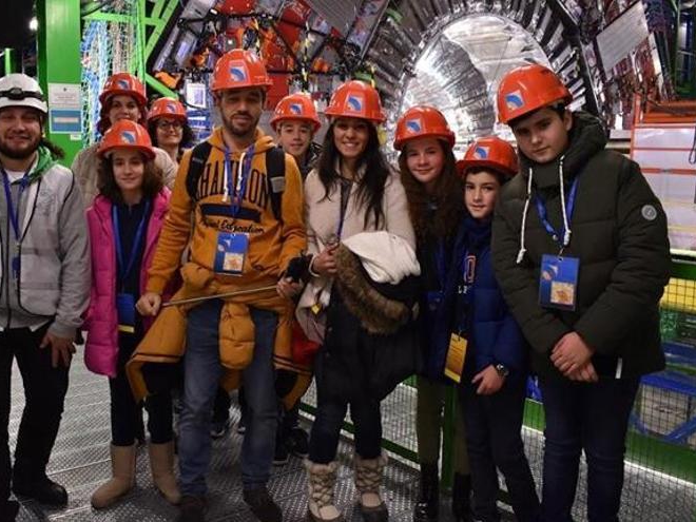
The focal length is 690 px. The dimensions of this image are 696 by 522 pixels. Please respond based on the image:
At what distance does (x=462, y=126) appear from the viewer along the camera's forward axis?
4.52 m

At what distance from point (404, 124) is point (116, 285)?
3.68 ft

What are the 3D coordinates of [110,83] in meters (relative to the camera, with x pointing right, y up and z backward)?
(-1.09, 0.81, -3.11)

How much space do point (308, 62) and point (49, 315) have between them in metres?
3.96

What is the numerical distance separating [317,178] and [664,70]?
4.63 metres

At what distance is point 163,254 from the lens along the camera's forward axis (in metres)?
2.30

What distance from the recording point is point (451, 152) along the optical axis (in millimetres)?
2317

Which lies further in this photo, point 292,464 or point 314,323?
point 292,464

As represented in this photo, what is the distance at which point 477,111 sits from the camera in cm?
439

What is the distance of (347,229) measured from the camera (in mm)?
2259

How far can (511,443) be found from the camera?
6.80 ft

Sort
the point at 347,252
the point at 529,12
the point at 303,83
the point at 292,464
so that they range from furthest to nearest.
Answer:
the point at 303,83 → the point at 529,12 → the point at 292,464 → the point at 347,252

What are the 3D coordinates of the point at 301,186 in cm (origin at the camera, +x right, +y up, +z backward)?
(-15, 25, -227)

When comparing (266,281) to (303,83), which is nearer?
(266,281)

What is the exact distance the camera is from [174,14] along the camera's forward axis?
6624 mm

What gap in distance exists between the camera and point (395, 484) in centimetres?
273

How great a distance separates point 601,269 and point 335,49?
3844 millimetres

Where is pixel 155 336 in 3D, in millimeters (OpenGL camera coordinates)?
(-640, -253, -2269)

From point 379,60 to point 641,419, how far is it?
2.93m

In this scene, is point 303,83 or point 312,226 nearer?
point 312,226

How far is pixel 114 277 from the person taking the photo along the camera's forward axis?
2351mm

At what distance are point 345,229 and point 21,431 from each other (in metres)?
1.39

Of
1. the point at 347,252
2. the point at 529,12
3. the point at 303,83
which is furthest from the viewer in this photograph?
the point at 303,83
